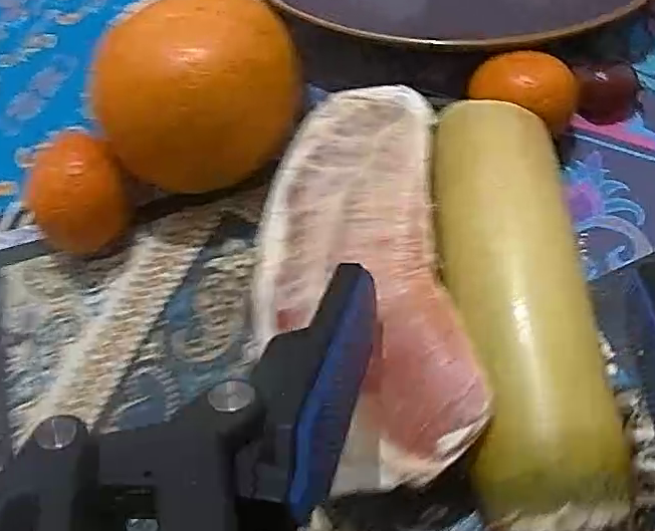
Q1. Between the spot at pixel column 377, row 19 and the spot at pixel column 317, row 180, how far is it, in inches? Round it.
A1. It's about 3 inches.

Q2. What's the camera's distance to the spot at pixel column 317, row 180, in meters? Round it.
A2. Close to 0.16 meters.

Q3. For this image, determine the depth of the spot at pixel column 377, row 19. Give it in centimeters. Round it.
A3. It's 21 centimeters away.

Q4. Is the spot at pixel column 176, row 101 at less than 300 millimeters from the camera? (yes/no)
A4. Yes.

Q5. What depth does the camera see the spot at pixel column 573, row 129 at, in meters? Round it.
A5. 0.19 meters, roughly.

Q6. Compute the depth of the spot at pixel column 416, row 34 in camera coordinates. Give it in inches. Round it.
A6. I'd say 8 inches.

